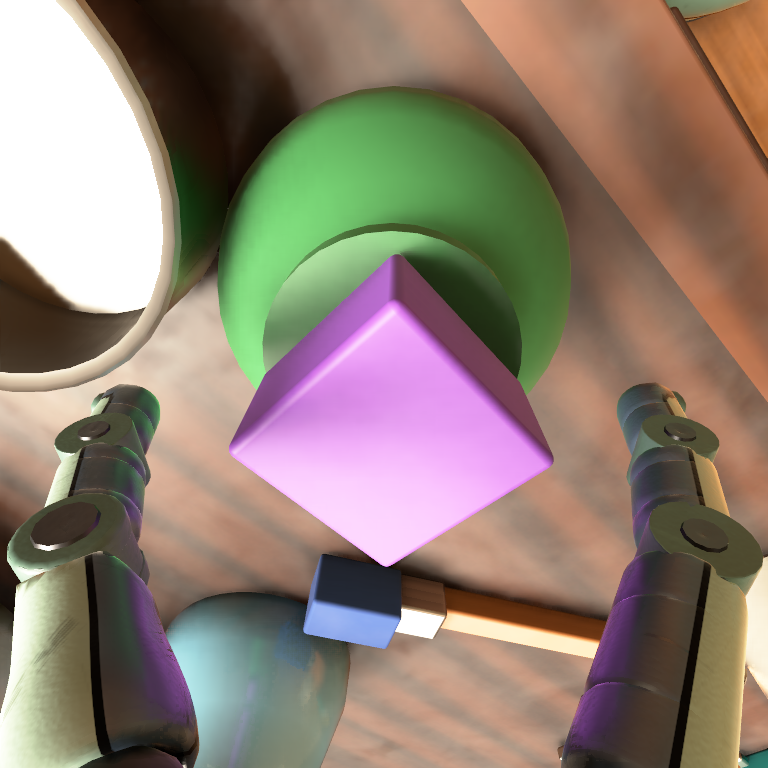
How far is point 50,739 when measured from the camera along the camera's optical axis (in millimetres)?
37

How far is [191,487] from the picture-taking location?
0.22 metres

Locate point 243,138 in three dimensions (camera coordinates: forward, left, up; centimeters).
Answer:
(14.5, 4.3, 7.5)

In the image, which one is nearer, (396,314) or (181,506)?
(396,314)

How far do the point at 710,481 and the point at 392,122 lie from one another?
0.319 ft

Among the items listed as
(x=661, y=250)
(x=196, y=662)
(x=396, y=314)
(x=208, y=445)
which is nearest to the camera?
(x=396, y=314)

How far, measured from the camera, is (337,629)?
222 millimetres

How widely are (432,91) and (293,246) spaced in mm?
65

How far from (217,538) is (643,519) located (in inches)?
8.46

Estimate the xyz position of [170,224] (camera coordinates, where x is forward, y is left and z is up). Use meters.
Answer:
(0.110, 0.049, 0.037)

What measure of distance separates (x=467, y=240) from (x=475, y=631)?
21.1cm

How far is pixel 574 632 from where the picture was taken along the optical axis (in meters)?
0.24

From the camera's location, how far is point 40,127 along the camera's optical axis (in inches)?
5.57

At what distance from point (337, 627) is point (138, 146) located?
0.682 ft

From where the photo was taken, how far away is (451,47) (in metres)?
0.13

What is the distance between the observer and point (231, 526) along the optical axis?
0.752 feet

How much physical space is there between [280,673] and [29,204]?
219 millimetres

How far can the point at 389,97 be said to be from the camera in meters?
0.12

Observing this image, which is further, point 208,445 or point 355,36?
point 208,445

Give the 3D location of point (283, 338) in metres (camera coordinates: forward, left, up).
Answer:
(0.108, 0.023, 0.010)

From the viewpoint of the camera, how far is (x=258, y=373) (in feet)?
0.44

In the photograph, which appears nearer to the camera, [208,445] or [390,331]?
[390,331]

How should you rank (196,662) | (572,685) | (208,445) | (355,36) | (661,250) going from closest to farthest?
(355,36) < (661,250) < (208,445) < (196,662) < (572,685)
